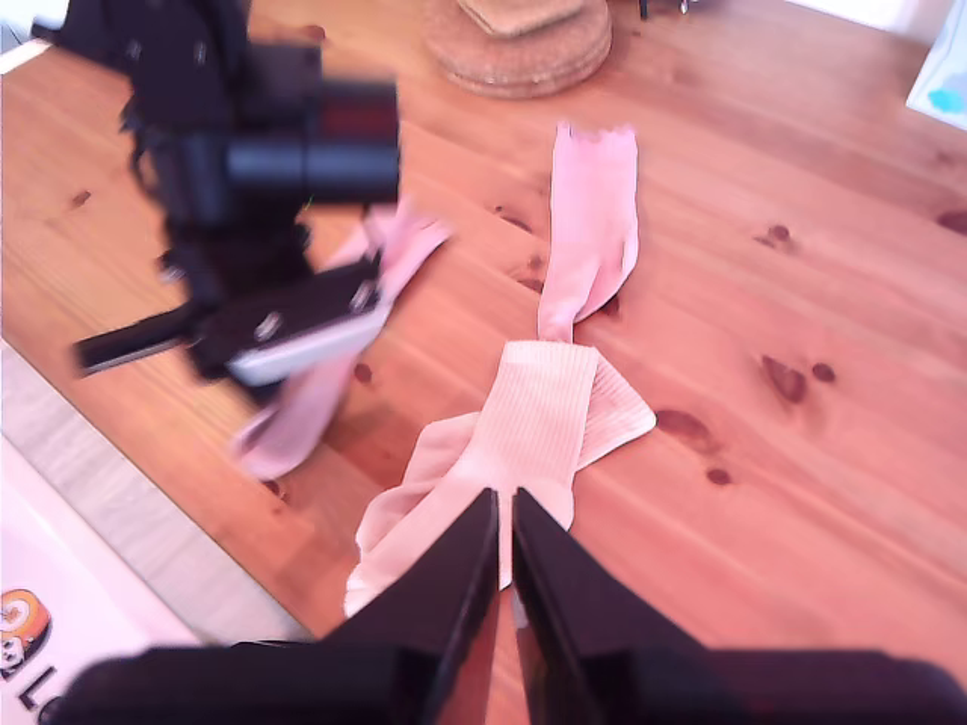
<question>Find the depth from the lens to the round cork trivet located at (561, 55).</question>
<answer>Roughly 633 millimeters.</answer>
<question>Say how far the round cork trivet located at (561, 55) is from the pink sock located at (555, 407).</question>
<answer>Roughly 371 millimeters.</answer>
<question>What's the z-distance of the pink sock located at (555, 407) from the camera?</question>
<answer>Roughly 435 millimeters.</answer>
